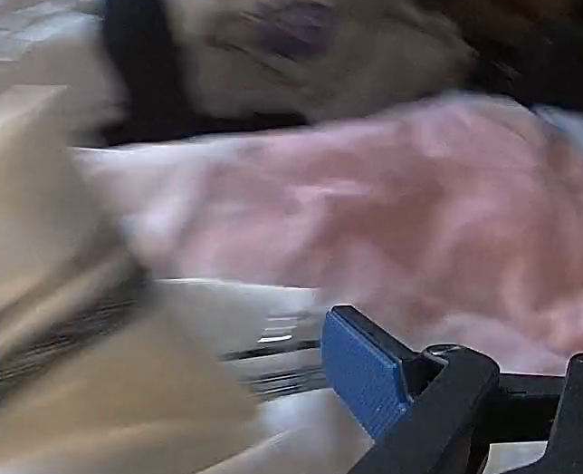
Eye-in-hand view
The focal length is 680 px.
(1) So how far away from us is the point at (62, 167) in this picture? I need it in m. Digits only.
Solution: 0.220
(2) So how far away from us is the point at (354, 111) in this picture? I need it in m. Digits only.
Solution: 1.073
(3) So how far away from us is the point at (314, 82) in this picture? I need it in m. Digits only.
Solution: 1.031
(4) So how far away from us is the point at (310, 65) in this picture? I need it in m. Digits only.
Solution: 1.015
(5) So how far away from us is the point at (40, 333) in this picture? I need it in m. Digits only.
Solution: 0.224
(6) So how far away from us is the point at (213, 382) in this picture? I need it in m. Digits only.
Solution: 0.248
